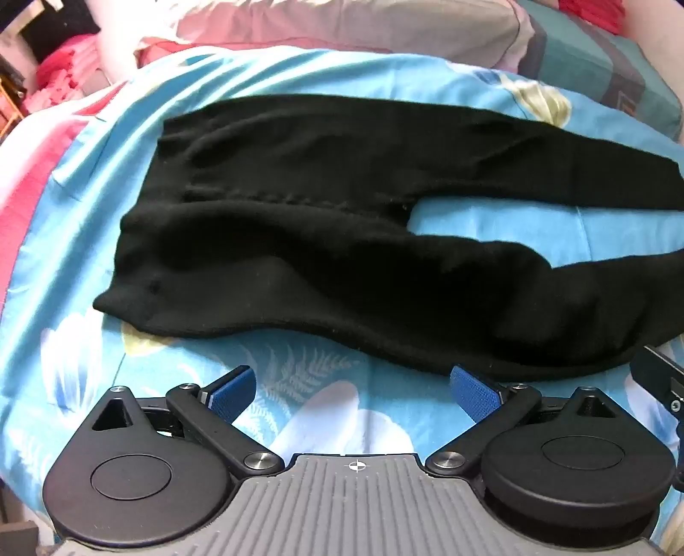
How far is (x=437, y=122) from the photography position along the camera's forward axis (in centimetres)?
31.7

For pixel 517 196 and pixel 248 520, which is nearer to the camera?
pixel 248 520

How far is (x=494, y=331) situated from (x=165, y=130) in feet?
1.376

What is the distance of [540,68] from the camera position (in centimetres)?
61.4

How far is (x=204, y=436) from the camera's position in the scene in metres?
0.071

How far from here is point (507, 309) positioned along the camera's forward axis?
0.228 metres

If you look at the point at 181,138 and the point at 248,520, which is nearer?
the point at 248,520

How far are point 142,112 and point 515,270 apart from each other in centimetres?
48.2

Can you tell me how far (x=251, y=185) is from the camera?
288mm

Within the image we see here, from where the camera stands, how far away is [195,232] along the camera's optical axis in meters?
0.249

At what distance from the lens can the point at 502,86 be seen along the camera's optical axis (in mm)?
347

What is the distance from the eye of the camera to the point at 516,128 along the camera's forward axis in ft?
1.014

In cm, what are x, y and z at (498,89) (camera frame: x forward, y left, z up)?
(34.1, -19.9, 27.7)

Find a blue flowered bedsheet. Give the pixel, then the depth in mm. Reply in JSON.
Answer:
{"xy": [513, 223], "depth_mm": 284}

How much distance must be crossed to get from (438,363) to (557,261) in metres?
0.167

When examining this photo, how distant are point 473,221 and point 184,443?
292 millimetres

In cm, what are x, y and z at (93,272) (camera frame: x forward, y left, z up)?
(26.0, 28.1, 2.1)

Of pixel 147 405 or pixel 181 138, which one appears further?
pixel 181 138
